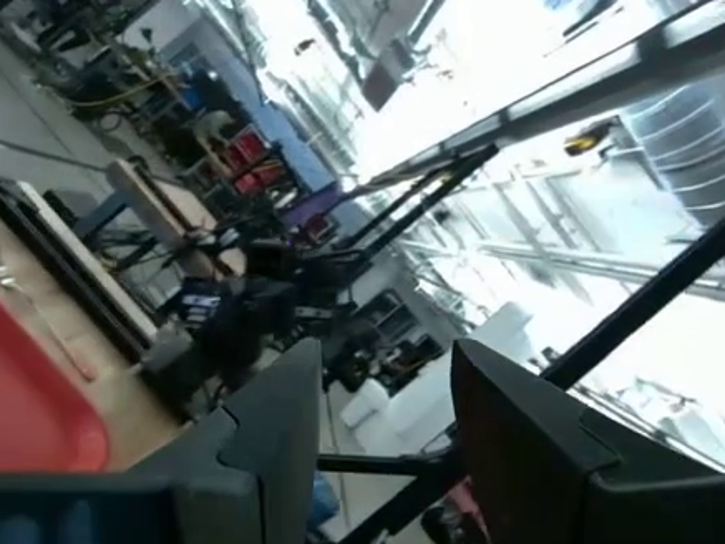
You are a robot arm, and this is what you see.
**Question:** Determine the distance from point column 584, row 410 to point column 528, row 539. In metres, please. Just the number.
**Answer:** 0.02

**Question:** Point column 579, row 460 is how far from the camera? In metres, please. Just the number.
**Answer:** 0.06

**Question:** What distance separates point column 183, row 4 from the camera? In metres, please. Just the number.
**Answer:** 5.01

